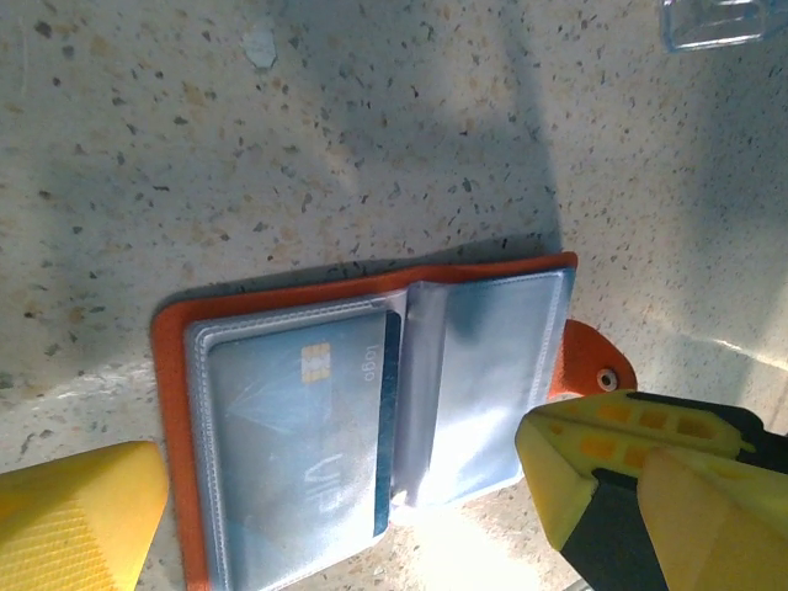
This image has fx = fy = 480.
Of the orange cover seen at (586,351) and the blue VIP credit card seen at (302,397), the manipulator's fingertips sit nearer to the blue VIP credit card.
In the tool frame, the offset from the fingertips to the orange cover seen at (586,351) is 7.6 cm right, 3.7 cm down and 9.9 cm forward.
